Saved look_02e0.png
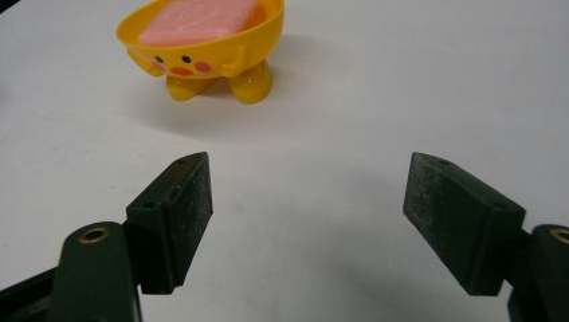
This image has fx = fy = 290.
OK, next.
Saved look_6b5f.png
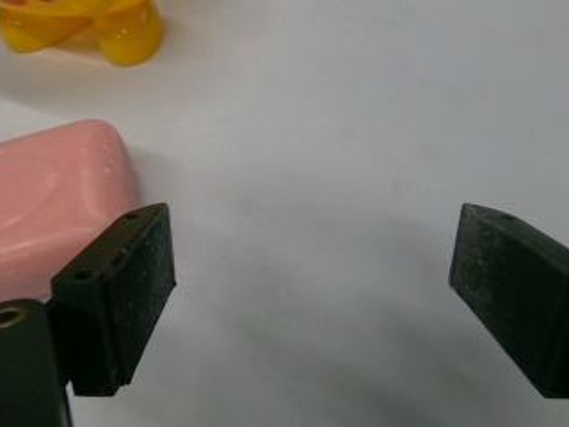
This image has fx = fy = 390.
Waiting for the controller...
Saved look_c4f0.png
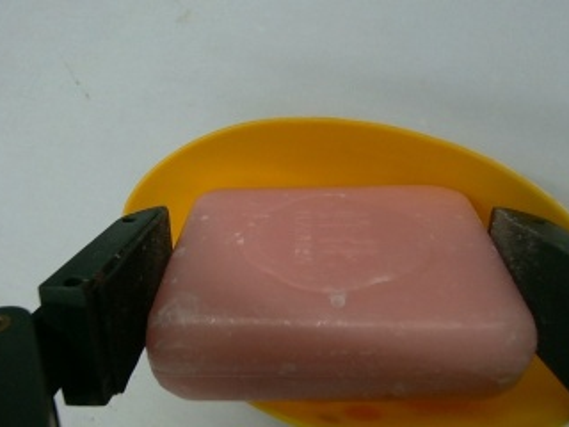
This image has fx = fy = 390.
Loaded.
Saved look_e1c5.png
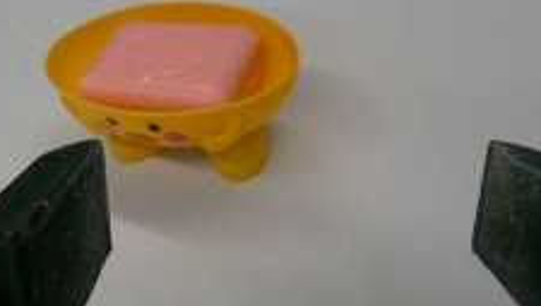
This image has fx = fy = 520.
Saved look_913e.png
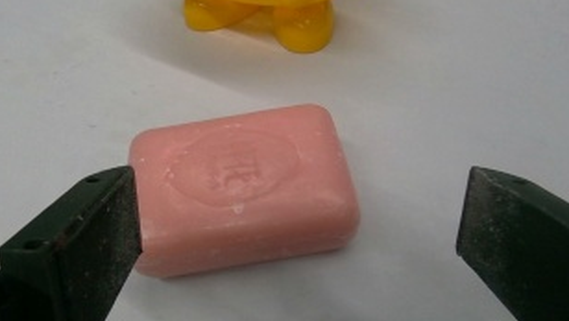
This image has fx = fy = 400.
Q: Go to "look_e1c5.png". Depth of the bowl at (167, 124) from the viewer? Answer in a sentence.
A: The bowl at (167, 124) has a depth from the camera of 0.214 m.
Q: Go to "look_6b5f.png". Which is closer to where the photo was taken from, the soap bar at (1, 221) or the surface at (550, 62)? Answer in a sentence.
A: Comparing how far the soap bar at (1, 221) and the surface at (550, 62) are from the camera, the nearer is the soap bar at (1, 221).
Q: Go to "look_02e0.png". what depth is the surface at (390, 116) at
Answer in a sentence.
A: From the lens, the surface at (390, 116) is about 0.179 m away.
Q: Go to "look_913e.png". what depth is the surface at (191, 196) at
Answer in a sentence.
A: The distance from the camera to the surface at (191, 196) is 0.128 m.
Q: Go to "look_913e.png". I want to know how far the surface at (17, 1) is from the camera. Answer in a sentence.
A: The surface at (17, 1) has a depth from the camera of 0.266 m.
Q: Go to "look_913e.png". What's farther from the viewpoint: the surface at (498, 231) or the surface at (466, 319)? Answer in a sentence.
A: Of the surface at (498, 231) and the surface at (466, 319), the one with the larger depth is the surface at (466, 319).
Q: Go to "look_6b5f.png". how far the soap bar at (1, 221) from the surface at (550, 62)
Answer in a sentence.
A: A straight line from the soap bar at (1, 221) to the surface at (550, 62) would be 0.224 m long.
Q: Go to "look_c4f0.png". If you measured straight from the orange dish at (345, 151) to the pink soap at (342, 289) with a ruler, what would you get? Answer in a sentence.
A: distance from the orange dish at (345, 151) to the pink soap at (342, 289) is roughly 0.046 m
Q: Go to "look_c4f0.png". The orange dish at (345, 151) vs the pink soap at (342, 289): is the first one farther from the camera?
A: yes
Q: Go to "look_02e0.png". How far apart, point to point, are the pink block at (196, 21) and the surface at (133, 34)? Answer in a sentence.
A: Measured point to point, the pink block at (196, 21) and the surface at (133, 34) are 0.062 m apart.
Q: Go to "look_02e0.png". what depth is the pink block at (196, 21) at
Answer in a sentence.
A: The z-distance from the camera to the pink block at (196, 21) is 0.187 m.
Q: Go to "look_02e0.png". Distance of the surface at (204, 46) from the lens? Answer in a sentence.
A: The surface at (204, 46) lies at roughly 0.167 m from the camera.
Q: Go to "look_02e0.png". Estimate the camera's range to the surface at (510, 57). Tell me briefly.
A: The surface at (510, 57) sits 0.184 m from the camera.
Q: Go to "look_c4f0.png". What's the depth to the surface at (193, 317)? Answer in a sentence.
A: Looking through the camera, the surface at (193, 317) is about 0.070 m away.
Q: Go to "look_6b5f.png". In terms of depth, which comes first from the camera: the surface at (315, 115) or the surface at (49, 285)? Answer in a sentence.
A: Of the surface at (315, 115) and the surface at (49, 285), nearest the camera position is the surface at (49, 285).
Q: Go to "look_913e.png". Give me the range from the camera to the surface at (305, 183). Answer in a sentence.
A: From the lens, the surface at (305, 183) is about 0.130 m away.
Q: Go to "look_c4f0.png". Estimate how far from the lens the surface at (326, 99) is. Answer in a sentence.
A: Measured from the camera, the surface at (326, 99) is 0.177 m away.
